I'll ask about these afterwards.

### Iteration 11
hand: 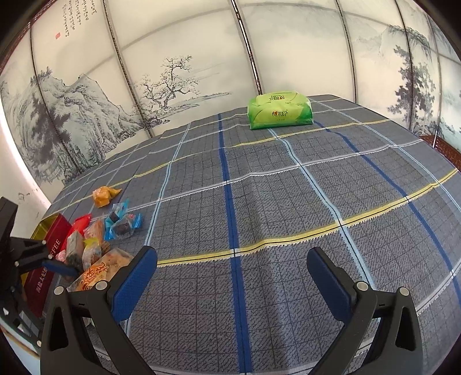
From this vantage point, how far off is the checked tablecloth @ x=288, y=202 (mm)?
183 mm
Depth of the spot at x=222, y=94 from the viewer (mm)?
616 mm
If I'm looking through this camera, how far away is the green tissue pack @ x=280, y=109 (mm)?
319 mm

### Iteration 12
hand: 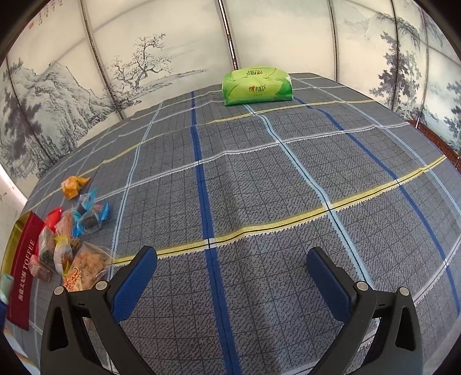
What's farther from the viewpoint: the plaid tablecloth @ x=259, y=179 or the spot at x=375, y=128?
the spot at x=375, y=128
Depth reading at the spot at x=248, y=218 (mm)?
143 mm
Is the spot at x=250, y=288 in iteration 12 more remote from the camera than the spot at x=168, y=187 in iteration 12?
no
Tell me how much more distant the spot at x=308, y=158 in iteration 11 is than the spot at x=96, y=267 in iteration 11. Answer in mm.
95 mm

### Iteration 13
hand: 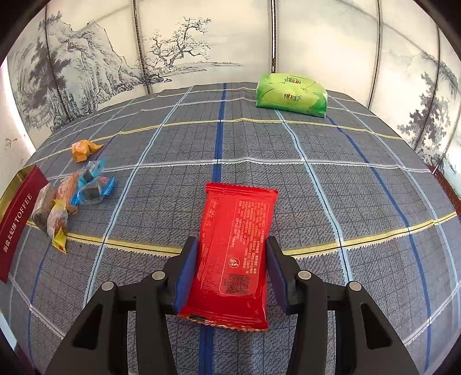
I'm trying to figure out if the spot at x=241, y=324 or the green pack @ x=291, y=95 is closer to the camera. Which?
the spot at x=241, y=324
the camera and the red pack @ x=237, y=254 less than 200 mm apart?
yes
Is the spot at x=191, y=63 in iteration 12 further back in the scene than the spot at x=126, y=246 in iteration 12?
yes
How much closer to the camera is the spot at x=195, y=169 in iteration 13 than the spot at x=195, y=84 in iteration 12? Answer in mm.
373 mm

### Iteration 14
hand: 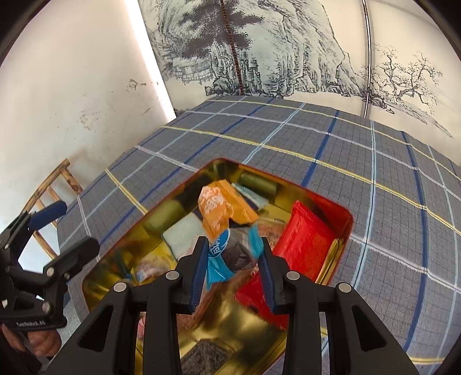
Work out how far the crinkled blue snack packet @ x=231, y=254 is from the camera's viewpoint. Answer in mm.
103 mm
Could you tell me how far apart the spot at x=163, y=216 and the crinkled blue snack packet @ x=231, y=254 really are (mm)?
120 mm
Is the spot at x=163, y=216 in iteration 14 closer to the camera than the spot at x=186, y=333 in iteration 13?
no
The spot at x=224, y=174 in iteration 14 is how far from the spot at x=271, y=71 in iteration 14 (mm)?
545 mm
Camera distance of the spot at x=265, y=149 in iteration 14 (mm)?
304 mm
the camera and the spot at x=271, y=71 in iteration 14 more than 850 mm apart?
no
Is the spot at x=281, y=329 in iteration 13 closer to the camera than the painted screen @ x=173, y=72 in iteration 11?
yes
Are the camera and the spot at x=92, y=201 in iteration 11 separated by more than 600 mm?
no
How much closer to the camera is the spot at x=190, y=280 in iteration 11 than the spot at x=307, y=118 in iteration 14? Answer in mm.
228 mm
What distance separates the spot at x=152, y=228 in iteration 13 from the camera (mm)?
141 mm
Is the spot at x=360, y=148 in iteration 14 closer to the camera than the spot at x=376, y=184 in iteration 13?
no
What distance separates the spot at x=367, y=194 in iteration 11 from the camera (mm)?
157 mm
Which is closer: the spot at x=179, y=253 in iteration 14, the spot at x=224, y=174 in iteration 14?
the spot at x=179, y=253 in iteration 14
